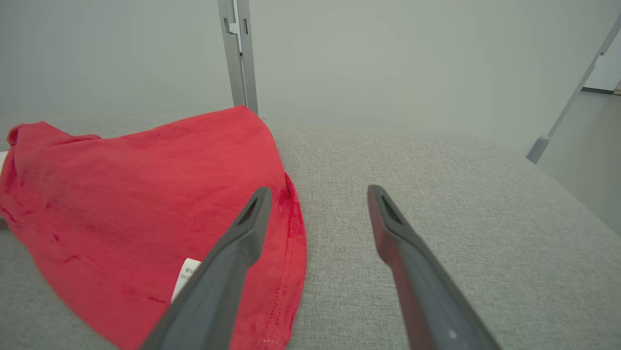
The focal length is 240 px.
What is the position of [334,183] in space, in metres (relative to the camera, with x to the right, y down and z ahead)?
(0.029, 0.010, 0.277)

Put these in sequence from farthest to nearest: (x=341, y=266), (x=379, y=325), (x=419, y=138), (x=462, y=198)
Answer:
(x=419, y=138) → (x=462, y=198) → (x=341, y=266) → (x=379, y=325)

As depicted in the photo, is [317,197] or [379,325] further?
[317,197]

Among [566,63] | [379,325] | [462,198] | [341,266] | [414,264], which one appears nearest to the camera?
[414,264]

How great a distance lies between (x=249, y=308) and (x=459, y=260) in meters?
0.177

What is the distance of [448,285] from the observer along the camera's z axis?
0.062m

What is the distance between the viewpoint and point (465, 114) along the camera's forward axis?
0.728 m

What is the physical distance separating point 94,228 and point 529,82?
989 mm

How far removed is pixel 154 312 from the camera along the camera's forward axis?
157 millimetres

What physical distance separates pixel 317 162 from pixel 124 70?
746 millimetres

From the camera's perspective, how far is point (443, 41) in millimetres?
615

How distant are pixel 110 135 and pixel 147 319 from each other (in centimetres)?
30.9

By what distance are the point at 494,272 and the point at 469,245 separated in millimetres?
28

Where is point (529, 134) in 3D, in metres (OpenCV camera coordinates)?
(0.725, -0.133, 0.757)

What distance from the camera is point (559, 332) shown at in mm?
161

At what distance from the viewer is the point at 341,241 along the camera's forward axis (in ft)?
0.695

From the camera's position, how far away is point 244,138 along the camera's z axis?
28.6cm

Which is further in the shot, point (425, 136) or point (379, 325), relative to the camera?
point (425, 136)

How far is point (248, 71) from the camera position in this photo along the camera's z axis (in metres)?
0.688

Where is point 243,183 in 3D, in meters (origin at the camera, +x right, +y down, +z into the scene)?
(-0.061, 0.008, 0.224)

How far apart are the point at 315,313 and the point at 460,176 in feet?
0.850

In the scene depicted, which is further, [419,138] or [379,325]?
[419,138]

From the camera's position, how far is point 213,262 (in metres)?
0.068
